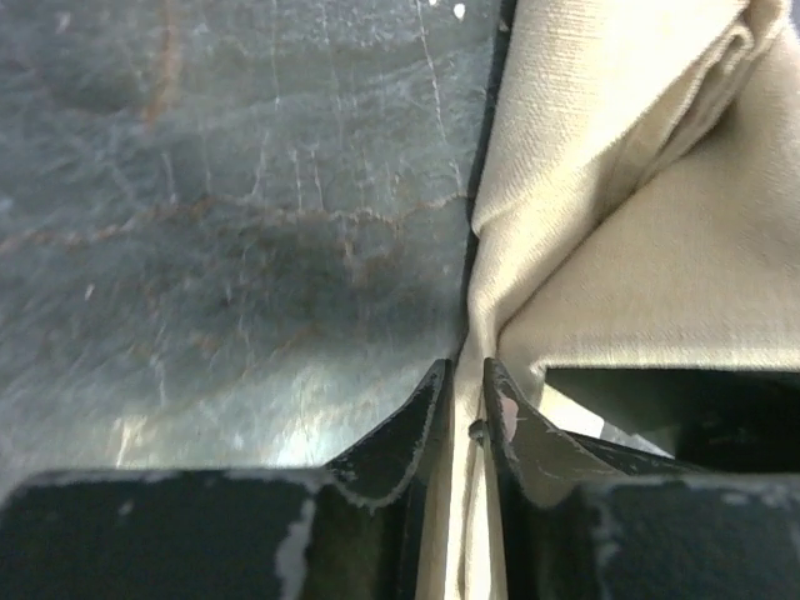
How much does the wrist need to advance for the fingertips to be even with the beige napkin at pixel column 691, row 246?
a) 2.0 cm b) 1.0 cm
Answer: a
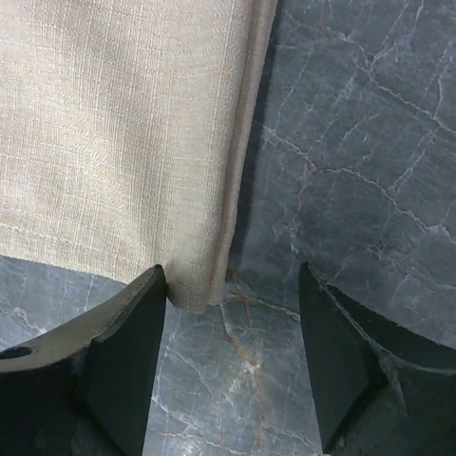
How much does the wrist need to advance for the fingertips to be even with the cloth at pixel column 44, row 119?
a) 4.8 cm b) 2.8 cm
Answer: a
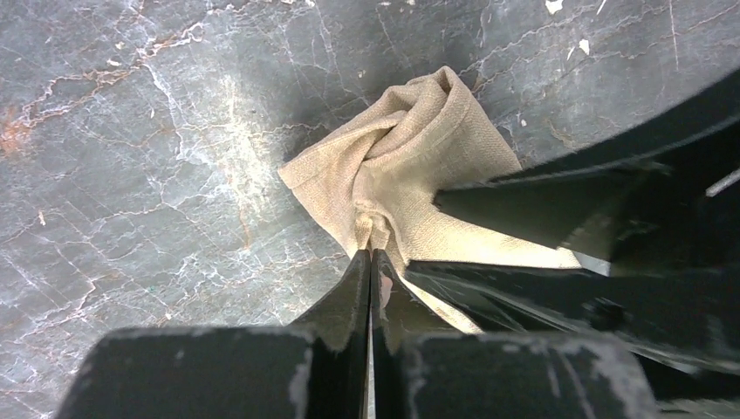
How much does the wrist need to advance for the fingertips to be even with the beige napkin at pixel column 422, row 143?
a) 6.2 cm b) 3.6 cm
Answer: b
